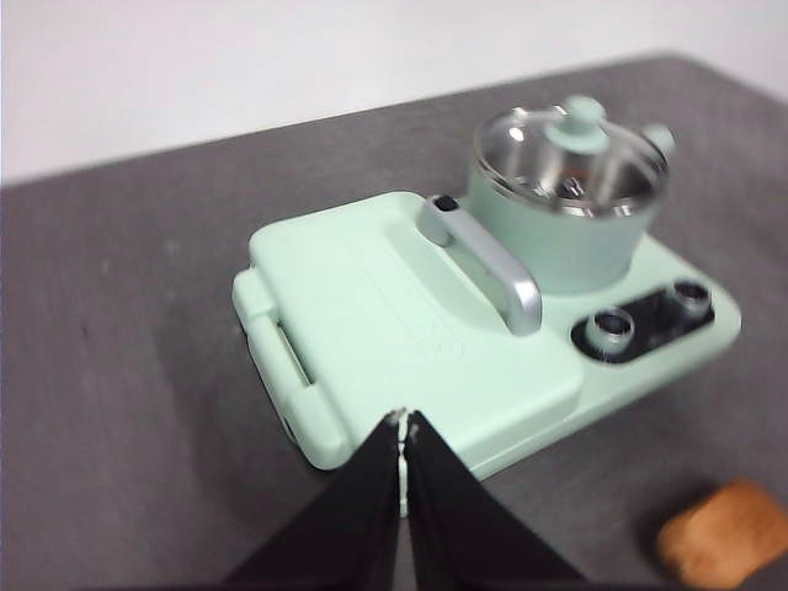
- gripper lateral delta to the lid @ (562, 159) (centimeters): right by 12.5
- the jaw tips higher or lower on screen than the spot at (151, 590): higher
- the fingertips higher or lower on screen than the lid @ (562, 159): lower
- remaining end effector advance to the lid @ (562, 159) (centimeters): 35.2
